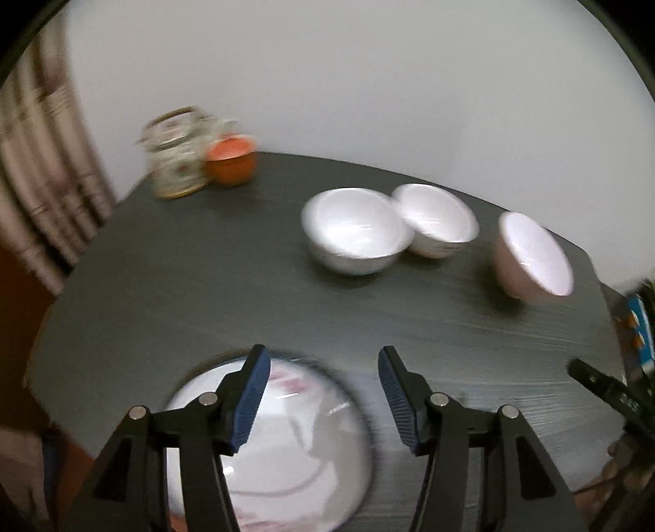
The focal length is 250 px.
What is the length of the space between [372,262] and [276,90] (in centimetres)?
35.2

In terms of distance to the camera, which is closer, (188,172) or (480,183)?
(188,172)

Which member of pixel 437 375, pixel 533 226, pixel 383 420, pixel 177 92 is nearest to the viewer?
pixel 383 420

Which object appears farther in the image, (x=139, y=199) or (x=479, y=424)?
(x=139, y=199)

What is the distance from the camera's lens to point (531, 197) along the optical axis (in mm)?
380

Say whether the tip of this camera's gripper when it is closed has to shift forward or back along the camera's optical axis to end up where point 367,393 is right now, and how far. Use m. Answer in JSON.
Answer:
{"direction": "forward", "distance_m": 0.094}

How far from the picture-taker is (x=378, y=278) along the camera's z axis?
30.0 centimetres

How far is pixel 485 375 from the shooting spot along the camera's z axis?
0.784 feet

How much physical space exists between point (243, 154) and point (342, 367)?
0.314 meters

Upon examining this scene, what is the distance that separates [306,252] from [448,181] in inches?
12.95

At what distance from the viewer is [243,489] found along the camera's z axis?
15.6 cm

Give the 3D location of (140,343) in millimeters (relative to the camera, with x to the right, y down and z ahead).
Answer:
(-213, 71, 227)

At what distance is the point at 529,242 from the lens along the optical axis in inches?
11.62

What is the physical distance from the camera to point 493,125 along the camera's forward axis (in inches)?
11.88

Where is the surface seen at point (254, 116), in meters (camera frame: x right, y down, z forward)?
(-0.131, -0.309, 0.384)

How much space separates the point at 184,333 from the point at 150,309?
0.208 feet

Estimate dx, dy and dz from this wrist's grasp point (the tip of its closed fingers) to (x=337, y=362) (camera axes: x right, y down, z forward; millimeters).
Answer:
(14, 45, 111)

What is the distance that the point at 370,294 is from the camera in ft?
0.940

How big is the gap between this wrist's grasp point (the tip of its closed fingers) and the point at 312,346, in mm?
123

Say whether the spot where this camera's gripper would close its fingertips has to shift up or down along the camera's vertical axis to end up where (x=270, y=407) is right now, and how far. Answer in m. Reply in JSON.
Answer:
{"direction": "down", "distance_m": 0.077}

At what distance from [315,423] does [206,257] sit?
23.5 cm

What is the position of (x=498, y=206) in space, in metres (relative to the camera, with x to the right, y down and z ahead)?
(0.372, -0.161, 0.424)

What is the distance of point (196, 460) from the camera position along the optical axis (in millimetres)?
46

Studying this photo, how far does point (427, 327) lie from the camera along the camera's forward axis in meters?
0.268

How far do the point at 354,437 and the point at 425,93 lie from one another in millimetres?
478

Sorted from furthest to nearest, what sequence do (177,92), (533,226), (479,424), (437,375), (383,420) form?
(177,92) → (533,226) → (437,375) → (383,420) → (479,424)

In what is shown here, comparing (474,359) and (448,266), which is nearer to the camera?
(474,359)
